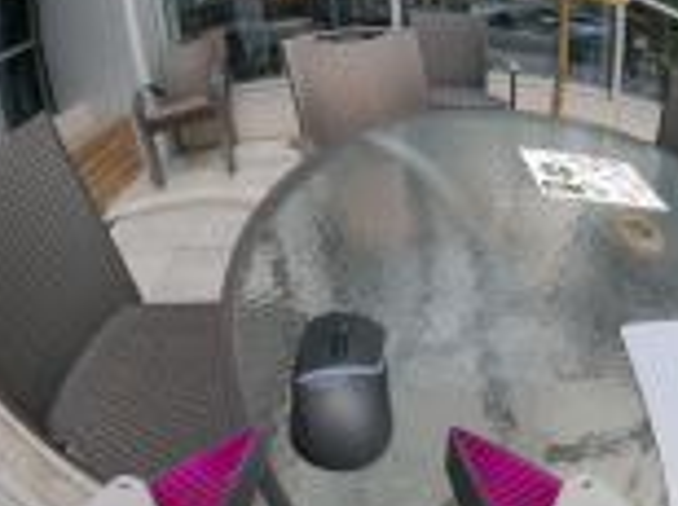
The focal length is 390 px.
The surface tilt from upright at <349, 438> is 44 degrees.
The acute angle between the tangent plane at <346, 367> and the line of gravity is 79 degrees.
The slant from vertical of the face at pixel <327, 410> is 65 degrees.
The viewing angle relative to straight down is 53 degrees.
